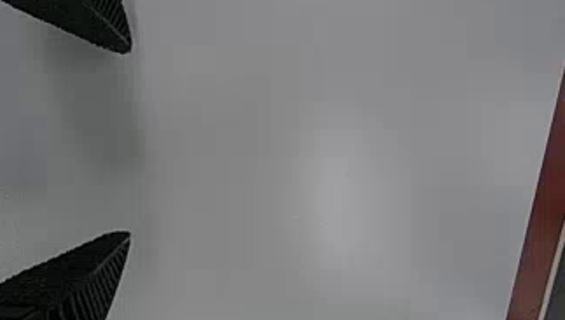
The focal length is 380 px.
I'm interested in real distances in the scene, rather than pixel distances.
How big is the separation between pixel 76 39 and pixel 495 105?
1.164ft

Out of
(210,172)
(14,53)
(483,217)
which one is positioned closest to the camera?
(14,53)

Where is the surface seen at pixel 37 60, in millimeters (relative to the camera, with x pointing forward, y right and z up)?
(165, -109, 45)

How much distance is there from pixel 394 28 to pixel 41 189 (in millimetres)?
239

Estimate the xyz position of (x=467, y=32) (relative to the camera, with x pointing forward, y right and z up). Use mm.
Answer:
(307, 152, 105)

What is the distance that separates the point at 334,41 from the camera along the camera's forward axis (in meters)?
0.243

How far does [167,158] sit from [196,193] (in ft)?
0.097

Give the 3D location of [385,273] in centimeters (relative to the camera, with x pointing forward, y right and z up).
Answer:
(35.4, 9.5, -10.4)

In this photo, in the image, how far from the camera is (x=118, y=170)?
0.199 meters

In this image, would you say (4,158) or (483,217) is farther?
(483,217)

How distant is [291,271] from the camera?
0.950 ft

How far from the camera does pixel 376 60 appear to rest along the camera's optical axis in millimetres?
266

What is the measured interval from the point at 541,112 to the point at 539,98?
0.066ft

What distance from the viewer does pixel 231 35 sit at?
0.679ft

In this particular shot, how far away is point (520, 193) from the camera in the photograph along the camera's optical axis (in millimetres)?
441

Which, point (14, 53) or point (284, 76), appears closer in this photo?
point (14, 53)

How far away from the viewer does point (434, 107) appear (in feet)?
1.033

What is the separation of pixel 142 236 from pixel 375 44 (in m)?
0.196

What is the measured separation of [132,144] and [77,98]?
0.035 meters

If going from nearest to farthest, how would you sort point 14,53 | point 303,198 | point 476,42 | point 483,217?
point 14,53 → point 303,198 → point 476,42 → point 483,217

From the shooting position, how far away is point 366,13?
0.815 ft

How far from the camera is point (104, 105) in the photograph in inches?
7.28

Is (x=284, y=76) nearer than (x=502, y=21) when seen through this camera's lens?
Yes
